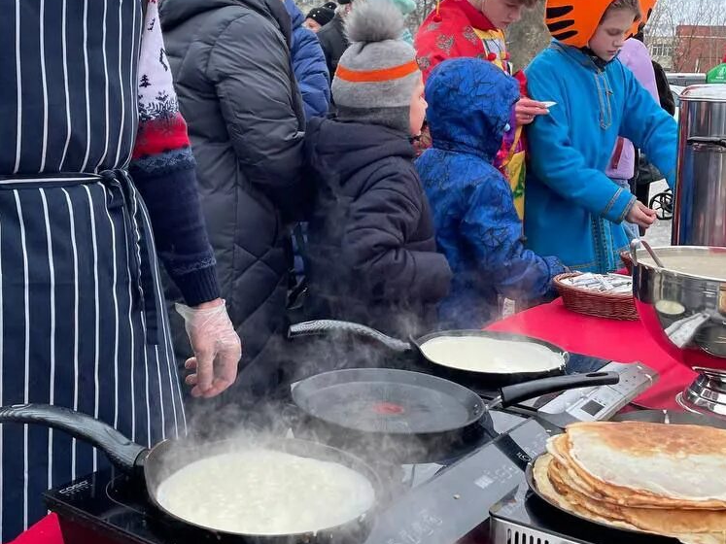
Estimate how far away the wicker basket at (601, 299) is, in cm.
212.7
